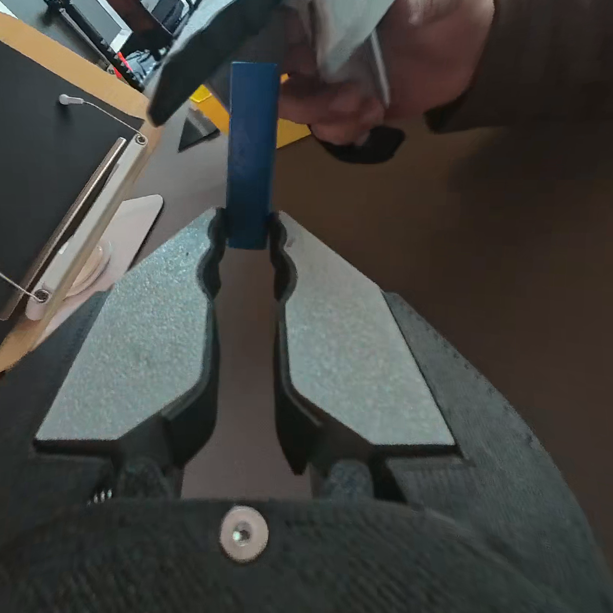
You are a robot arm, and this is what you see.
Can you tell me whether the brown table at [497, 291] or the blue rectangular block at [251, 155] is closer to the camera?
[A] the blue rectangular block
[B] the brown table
A
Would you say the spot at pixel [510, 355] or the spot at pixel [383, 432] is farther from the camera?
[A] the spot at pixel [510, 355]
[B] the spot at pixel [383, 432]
A
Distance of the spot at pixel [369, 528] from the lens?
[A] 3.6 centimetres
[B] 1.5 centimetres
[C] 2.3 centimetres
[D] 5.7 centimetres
D
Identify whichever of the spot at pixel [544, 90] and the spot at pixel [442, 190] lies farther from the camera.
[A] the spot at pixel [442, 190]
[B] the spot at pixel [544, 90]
A
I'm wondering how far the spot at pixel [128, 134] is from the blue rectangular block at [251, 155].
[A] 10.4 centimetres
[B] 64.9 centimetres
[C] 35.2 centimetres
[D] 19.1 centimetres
C
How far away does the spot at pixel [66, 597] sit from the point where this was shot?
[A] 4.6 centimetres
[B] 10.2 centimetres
A
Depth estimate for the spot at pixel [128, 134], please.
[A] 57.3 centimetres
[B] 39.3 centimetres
B
